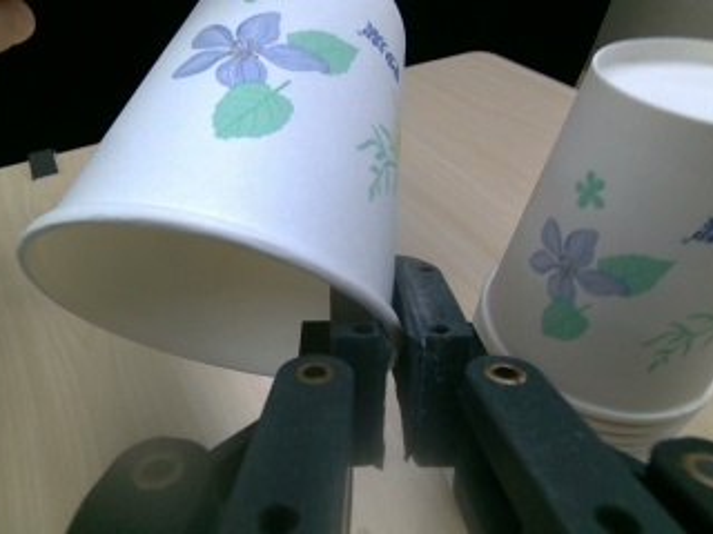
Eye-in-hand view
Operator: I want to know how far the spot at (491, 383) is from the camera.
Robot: That's 6.9 cm.
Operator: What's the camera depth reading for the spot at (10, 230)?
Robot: Looks like 34.7 cm.
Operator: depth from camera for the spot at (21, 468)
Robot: 21.8 cm.
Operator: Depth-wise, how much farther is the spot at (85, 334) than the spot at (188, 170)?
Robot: Roughly 20.4 cm farther from the camera.
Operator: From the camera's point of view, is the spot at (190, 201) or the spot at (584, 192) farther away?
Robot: That's the spot at (584, 192).
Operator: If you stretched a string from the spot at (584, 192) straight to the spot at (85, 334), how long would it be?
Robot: Around 27.4 cm.
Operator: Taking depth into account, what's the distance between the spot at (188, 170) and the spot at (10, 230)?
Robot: Just about 35.9 cm.
